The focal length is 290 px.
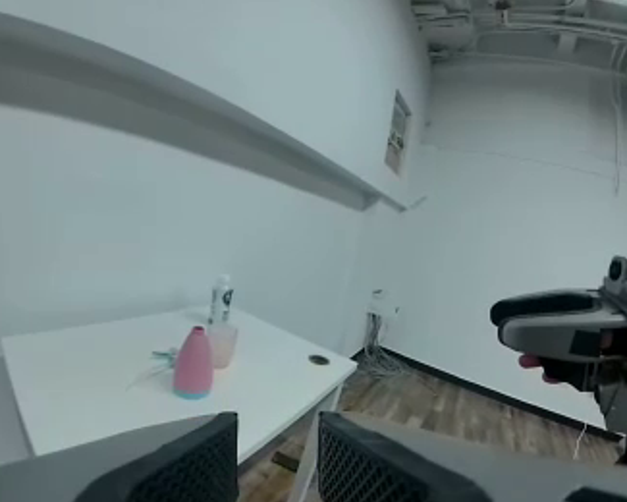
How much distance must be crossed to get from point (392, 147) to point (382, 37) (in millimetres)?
805

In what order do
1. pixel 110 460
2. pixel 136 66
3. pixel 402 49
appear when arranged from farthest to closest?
pixel 402 49 → pixel 136 66 → pixel 110 460

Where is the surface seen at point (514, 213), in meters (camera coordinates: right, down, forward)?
(1.798, -0.356, 2.376)

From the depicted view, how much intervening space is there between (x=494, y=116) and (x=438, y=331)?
2.113 meters

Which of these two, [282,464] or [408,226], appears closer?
[282,464]

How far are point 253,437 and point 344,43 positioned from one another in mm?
1673

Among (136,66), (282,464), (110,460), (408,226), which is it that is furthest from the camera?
(408,226)

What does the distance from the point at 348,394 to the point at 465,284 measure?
1480mm

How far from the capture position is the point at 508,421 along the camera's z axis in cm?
199.6

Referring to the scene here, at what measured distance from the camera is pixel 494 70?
2.427 metres

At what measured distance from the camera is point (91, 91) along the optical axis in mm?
616

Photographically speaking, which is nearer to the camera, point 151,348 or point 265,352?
point 151,348

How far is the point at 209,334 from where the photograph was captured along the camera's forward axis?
674 millimetres

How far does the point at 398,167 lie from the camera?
2399mm

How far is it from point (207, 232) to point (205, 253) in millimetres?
84

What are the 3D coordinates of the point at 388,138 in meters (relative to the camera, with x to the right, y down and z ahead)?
(0.554, -0.826, 2.061)

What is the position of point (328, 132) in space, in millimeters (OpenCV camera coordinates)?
(80, -573, 1365)

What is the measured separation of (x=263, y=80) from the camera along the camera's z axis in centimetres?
94.7

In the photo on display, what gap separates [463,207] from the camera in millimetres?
2604

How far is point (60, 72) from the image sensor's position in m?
0.531

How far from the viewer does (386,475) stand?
0.066m

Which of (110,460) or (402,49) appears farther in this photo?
(402,49)

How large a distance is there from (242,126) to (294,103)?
0.751ft
